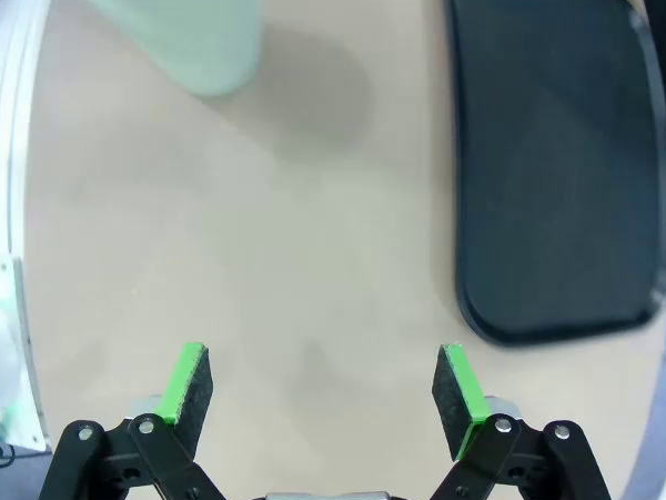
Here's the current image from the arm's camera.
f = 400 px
Operator: I'm wondering how far the spot at pixel column 648, row 131 is from the spot at pixel column 380, row 408. Use centimetres. No need to be exact. Number only.
Robot: 37
Operator: How far off is the spot at pixel column 487, row 96 from whoever took this picture (centimetres)? No need to be exact. Number only.
Robot: 28
Operator: Camera-to-spot at pixel column 648, row 131 range (centimetres)? No need to be exact. Number only.
Robot: 30
Operator: Work out how far the spot at pixel column 214, row 8 is from the camera's viewpoint. Use centimetres. No need to be exact. Number only.
Robot: 14
Operator: how far away is the spot at pixel column 66, row 227 from the camera in this shot
Use centimetres. No need to be exact. Number only.
Robot: 25
Operator: Which would the camera see as farther away: the spot at pixel column 61, row 226 or the spot at pixel column 579, row 179?
Robot: spot at pixel column 579, row 179
